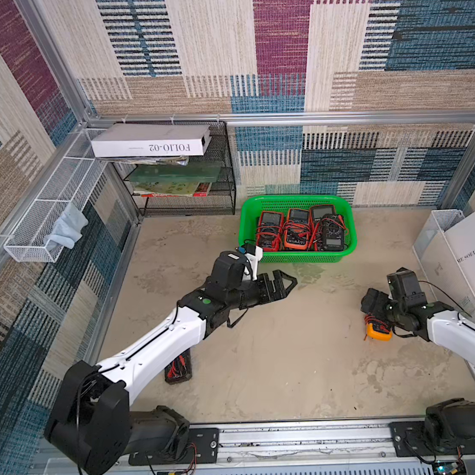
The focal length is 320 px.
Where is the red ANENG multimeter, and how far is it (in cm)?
(319, 212), 108.5 cm
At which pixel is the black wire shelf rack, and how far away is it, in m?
(224, 196), 1.034 m
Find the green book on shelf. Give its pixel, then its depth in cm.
(158, 179), 96.4 cm
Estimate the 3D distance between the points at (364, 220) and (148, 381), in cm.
93.9
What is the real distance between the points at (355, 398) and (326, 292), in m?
0.313
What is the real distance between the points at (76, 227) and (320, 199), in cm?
75.0
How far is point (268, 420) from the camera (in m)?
0.795
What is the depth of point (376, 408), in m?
0.805
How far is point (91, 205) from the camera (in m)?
0.996
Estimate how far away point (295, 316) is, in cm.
95.3
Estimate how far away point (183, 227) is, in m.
1.192
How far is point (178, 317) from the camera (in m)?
0.560
